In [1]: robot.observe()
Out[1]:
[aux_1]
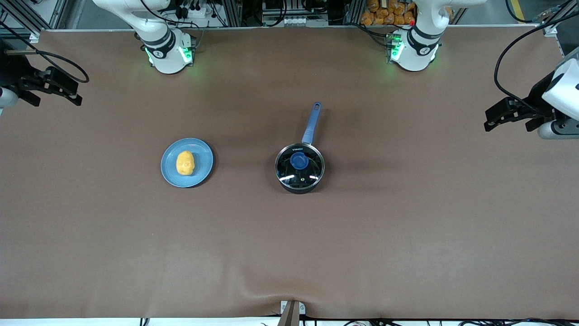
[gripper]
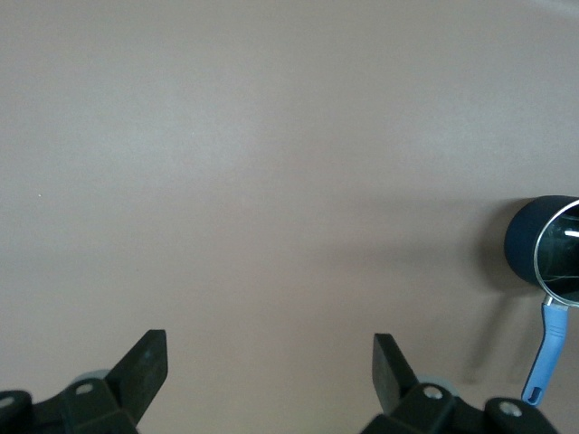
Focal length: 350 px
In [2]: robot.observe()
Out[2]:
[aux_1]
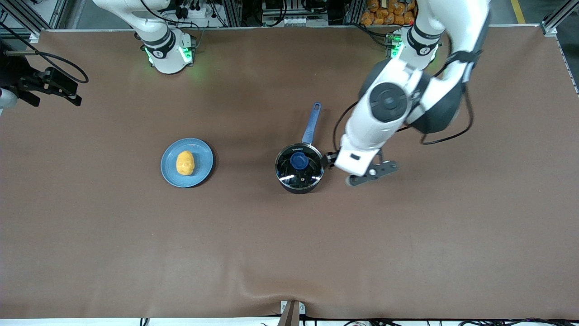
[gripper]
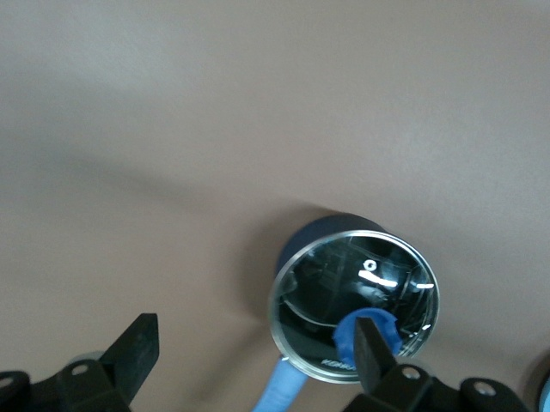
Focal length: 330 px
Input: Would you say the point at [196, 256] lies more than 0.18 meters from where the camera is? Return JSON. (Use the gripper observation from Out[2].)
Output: {"answer": true}
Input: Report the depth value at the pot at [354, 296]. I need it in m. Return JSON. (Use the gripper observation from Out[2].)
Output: {"answer_m": 0.401}
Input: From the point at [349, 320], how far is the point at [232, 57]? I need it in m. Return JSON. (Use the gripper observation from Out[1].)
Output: {"answer_m": 0.487}
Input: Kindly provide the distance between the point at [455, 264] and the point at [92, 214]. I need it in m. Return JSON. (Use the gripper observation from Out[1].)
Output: {"answer_m": 0.634}
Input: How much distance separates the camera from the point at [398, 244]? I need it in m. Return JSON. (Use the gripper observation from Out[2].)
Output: {"answer_m": 0.330}
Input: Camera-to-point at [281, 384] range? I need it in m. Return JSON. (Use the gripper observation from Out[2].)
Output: {"answer_m": 0.354}
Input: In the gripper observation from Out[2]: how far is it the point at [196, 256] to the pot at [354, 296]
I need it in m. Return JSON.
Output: {"answer_m": 0.197}
